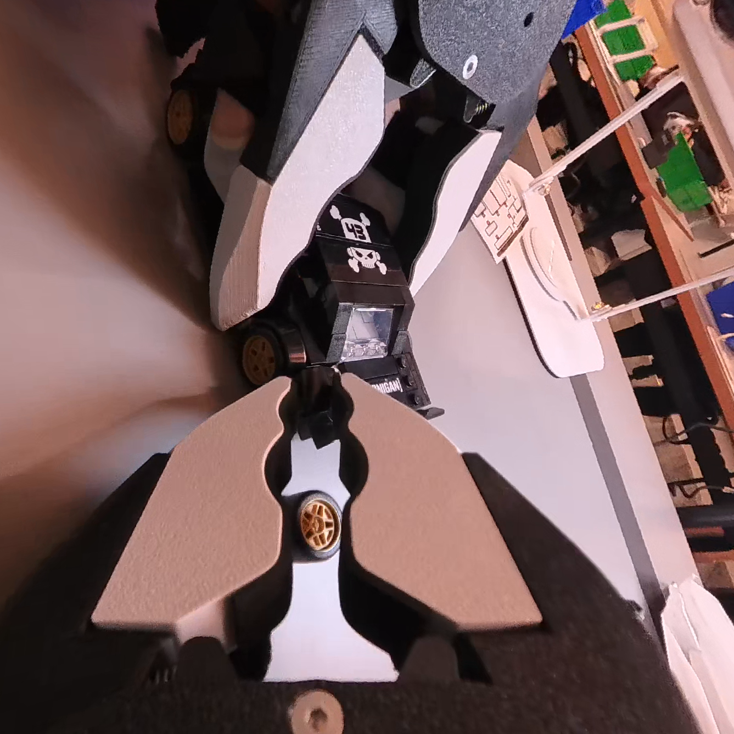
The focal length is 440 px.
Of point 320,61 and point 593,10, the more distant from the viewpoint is point 593,10.
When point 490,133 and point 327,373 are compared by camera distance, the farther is point 490,133.
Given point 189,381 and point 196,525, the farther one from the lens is point 189,381.
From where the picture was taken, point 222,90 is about 5.1 inches away.
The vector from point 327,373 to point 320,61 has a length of 3.2 inches.
